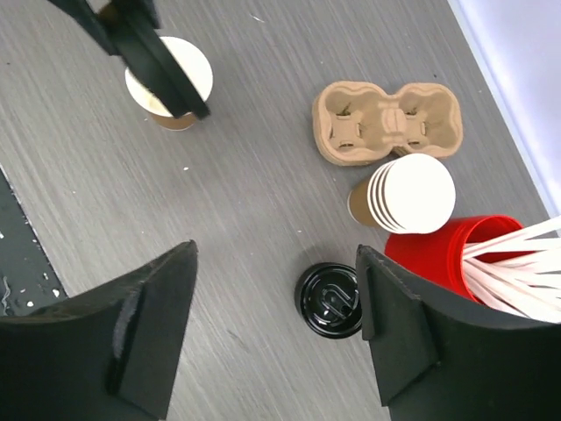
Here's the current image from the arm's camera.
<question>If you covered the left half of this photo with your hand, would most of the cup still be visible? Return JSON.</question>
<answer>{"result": "no"}</answer>
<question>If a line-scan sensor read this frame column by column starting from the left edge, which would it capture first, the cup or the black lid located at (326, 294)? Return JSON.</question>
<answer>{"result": "the cup"}</answer>
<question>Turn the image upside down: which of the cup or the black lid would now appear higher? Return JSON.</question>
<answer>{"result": "the black lid"}</answer>
